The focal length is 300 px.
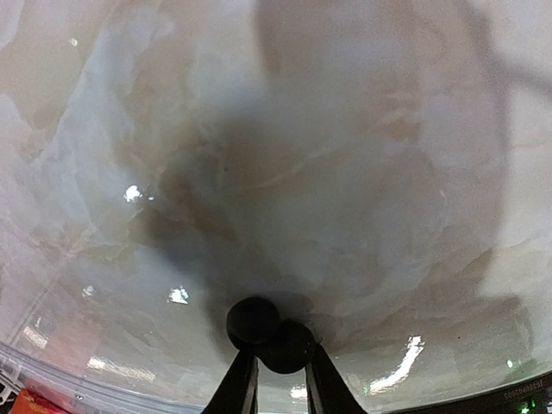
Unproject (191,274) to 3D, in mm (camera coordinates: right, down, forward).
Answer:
(-23, 18, 75)

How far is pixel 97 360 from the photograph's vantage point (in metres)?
0.136

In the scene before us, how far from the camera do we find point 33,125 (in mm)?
53

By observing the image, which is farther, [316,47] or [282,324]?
[282,324]

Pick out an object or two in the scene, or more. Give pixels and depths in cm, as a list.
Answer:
- black earbud [267, 332]: 7.9 cm

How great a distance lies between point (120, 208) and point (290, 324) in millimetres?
57

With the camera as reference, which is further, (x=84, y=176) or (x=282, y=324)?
(x=282, y=324)

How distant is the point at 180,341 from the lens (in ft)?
0.328

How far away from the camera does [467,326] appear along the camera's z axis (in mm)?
81

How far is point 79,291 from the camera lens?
3.58 inches

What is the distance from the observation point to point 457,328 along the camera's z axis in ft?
0.269

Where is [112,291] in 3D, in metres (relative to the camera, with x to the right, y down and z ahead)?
(-0.056, 0.029, 0.087)

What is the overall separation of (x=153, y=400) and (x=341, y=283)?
0.618ft

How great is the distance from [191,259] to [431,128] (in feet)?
0.204

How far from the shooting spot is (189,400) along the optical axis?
0.151 m

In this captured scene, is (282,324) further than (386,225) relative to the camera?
Yes

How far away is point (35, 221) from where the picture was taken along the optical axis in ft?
0.237

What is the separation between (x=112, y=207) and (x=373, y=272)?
2.60 inches
